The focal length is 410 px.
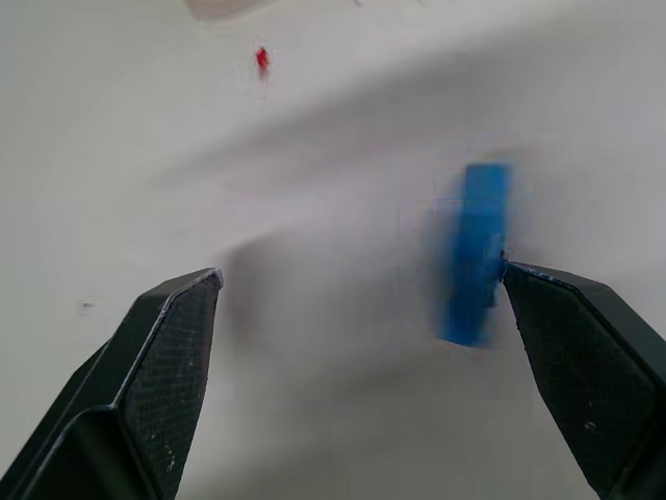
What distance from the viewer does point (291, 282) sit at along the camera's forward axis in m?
0.113

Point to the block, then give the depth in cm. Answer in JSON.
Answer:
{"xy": [475, 255], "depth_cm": 10.5}

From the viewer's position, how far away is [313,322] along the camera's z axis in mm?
110

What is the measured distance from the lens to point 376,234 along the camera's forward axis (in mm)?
113

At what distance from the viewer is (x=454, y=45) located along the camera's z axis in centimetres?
12.0

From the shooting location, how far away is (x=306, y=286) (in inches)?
4.44

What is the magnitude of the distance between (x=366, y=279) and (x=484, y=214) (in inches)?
1.39

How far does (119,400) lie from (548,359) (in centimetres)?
7.7

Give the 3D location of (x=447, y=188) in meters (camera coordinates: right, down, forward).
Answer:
(0.032, -0.017, 0.111)

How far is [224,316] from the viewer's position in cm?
11.2

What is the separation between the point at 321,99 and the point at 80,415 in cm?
10.0

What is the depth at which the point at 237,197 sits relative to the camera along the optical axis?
0.120 m

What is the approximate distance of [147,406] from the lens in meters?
0.062

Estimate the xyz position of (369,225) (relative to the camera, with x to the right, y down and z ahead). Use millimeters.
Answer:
(11, -7, 114)

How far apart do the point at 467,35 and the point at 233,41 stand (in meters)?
0.071

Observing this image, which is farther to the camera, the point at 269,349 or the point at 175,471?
the point at 269,349

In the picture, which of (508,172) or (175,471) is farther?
(508,172)
